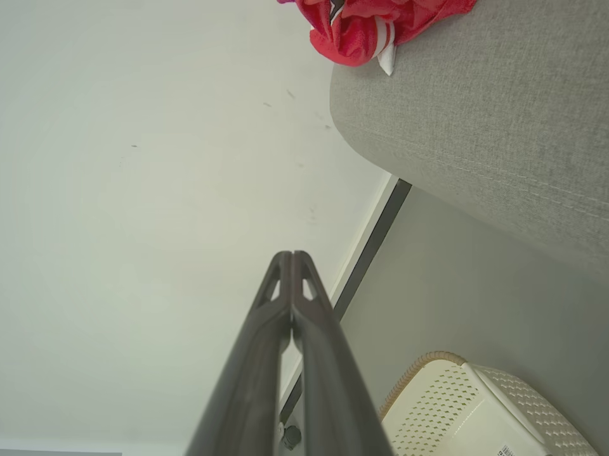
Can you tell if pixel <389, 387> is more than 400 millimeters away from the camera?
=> yes
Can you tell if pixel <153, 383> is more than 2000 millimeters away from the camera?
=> no
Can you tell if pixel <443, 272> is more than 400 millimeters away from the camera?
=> yes
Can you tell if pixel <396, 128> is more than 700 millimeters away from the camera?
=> no
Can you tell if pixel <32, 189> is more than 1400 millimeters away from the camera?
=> no
